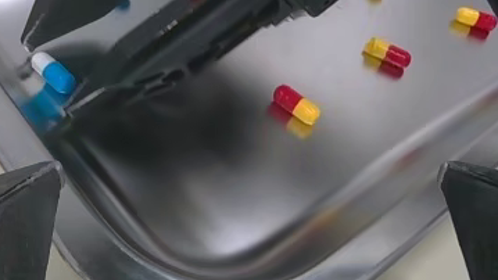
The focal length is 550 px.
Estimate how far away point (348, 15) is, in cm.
24.6
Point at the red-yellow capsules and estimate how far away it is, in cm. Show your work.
Pixel: (296, 106)
Edges: (275, 90), (317, 119)
Apparent size = √((317 − 275)² + (119 − 90)²) = 51 px
Actual size ≈ 1.8 cm
Depth = focal length × actual size / apparent size = 550 × 1.8 / 51 = 19.4 cm
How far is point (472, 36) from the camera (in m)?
0.252
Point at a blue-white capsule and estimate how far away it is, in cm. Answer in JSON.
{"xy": [50, 74], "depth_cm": 18.3}
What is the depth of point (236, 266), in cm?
15.0
